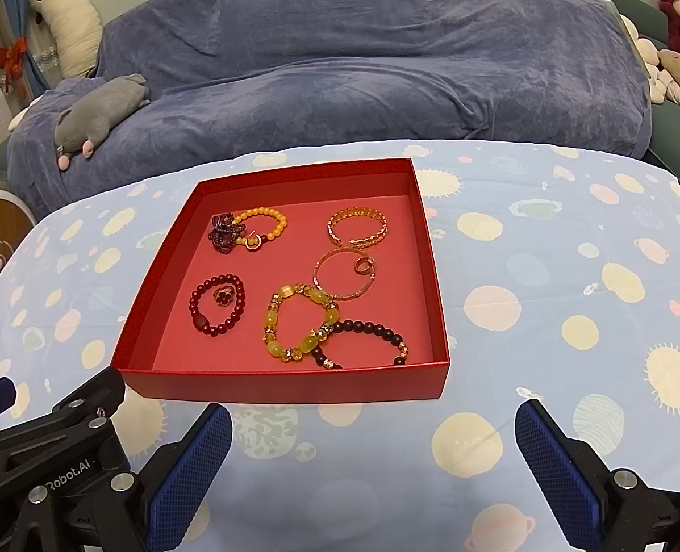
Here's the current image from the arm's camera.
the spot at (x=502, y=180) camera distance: 392 mm
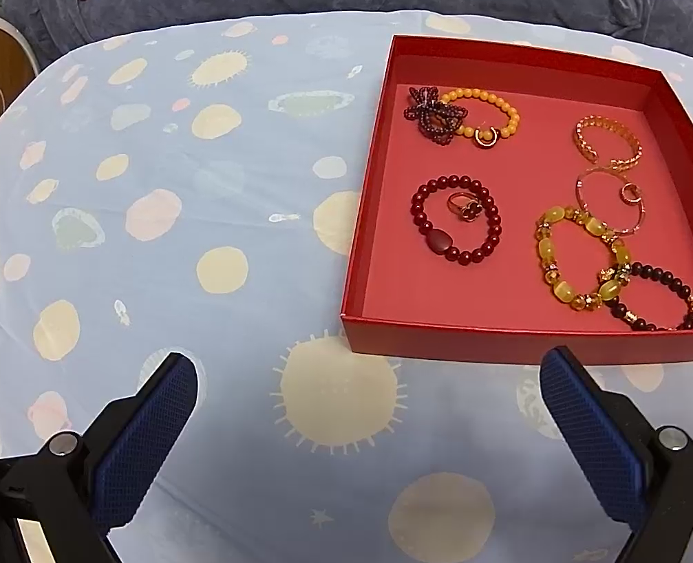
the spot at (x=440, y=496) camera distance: 184 mm
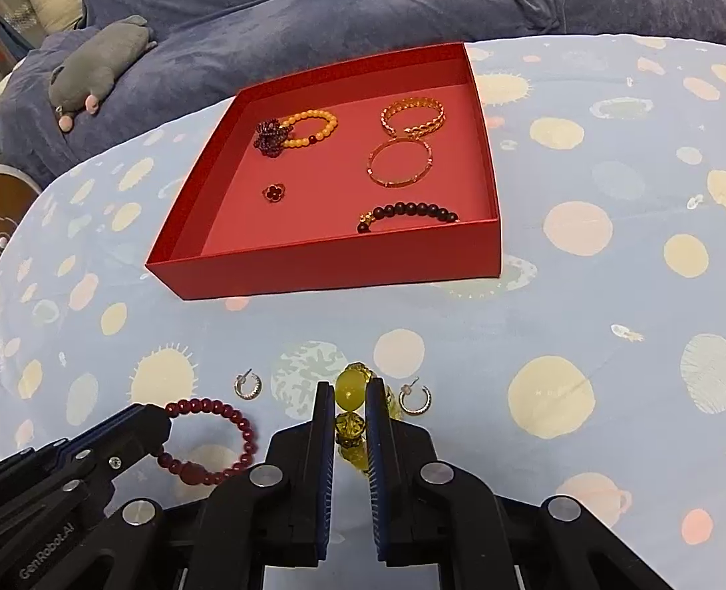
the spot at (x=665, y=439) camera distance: 159 mm
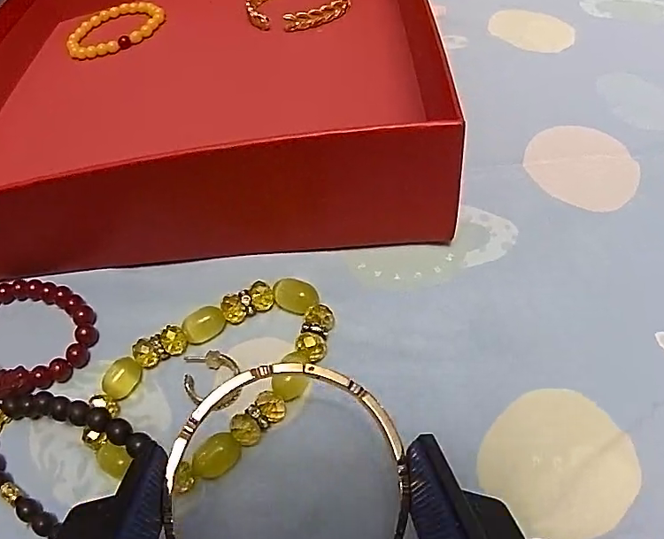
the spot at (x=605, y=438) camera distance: 135 mm
